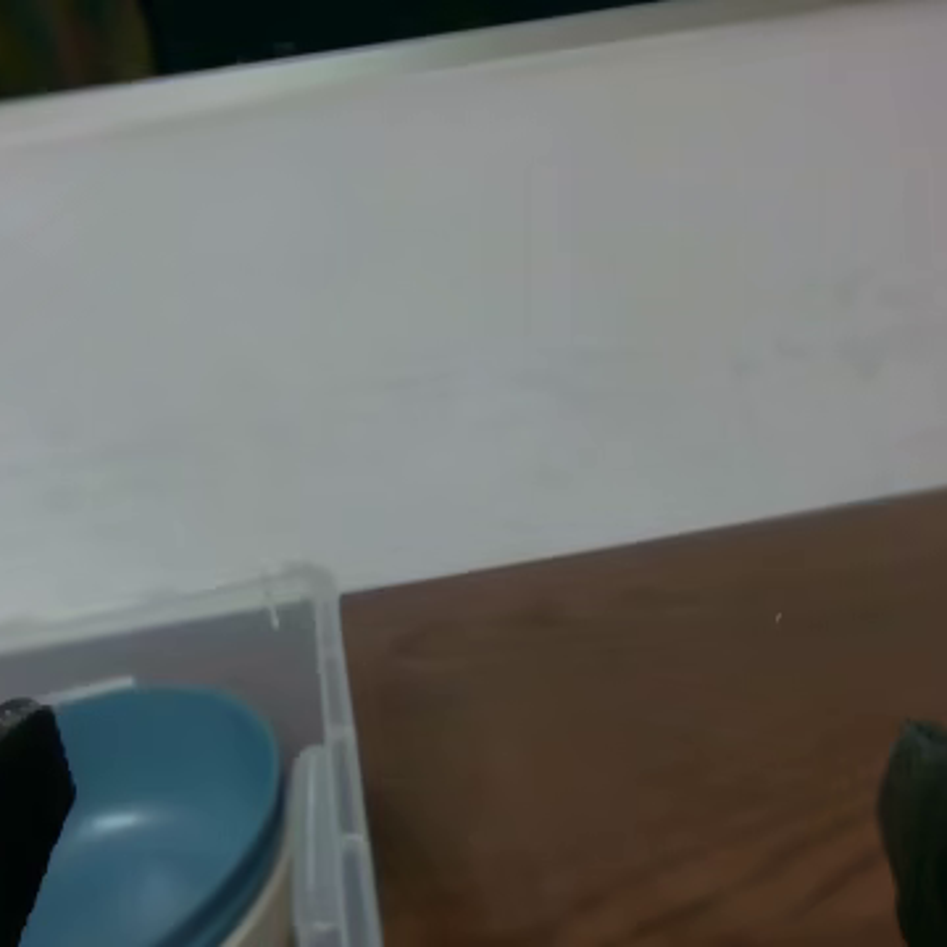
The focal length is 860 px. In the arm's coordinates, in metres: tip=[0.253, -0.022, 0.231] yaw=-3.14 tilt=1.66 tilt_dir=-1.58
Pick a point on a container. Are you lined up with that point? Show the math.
Container: pixel (261, 632)
Going straight down, the gripper lands: below the picture
Gap right in the picture ≈ -0.121 m
Gap up in the picture ≈ 0.277 m
Picture right, in the arm's axes = (cos(yaw), sin(yaw)) = (cos(-3.14), sin(-3.14)) = (-1.000, -0.002)
Picture up, in the arm's axes = (-sin(yaw), cos(yaw)) = (0.002, -1.000)
Move = gap right × picture right + gap up × picture up = -0.121 × (-1.000, -0.002) + 0.277 × (0.002, -1.000) = (0.122, -0.277) m
New position = tip + move = (0.253, -0.022) + (0.122, -0.277) = (0.375, -0.299) m
Distance to move = √(0.122² + (-0.277)²) = 0.303 m
Lined up (within 0.02 m)? 0.303 ≥ 0.02, so no
